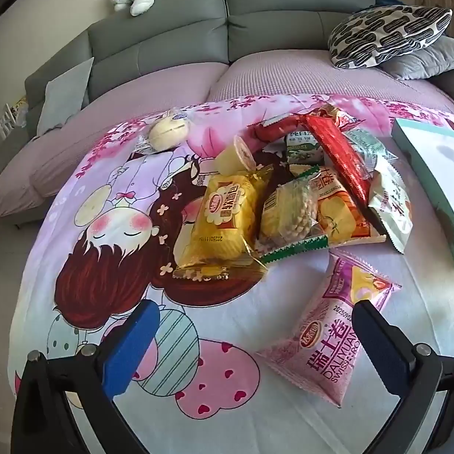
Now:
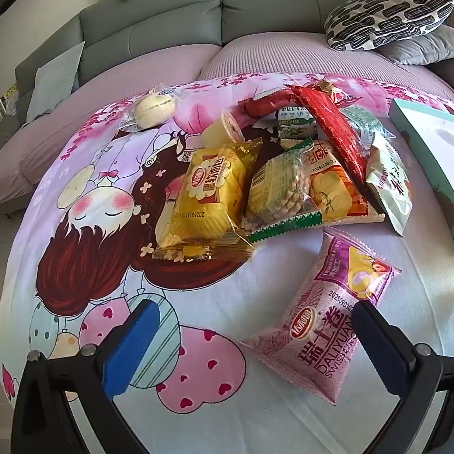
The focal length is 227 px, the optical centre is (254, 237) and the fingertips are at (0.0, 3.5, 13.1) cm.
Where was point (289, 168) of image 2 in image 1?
[298, 196]
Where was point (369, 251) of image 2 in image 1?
[371, 270]
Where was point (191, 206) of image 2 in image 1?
[209, 231]
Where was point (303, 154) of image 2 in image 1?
[311, 181]
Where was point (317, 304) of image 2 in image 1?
[324, 317]
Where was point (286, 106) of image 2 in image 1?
[294, 131]
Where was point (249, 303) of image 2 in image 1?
[262, 317]
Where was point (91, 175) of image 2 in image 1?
[108, 195]
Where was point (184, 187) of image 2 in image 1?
[202, 212]
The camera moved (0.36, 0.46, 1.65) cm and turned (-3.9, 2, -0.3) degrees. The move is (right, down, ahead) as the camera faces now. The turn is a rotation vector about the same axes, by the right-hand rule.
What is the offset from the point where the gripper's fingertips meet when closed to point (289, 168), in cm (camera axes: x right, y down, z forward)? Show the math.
Match in image 1: (298, 196)
Lens distortion: too large to triangulate
Depth by eye ≈ 15.2 cm
Right of the camera ≈ 2.4 cm
Down from the camera ≈ -4.8 cm
From the fingertips = (right, down, depth) - fingertips = (2.4, -4.8, 15.2) - (0.0, 3.5, 13.1) = (2.4, -8.3, 2.1) cm
Is that point where the fingertips would close? no
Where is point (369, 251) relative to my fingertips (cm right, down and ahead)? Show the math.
Match in image 1: (371, 270)
Lens distortion: too large to triangulate
Depth by eye ≈ 14.6 cm
Right of the camera ≈ 8.1 cm
Down from the camera ≈ 1.0 cm
From the fingertips = (right, down, depth) - fingertips = (8.1, 1.0, 14.6) - (0.0, 3.5, 13.1) = (8.1, -2.5, 1.5) cm
Is that point where the fingertips would close? no
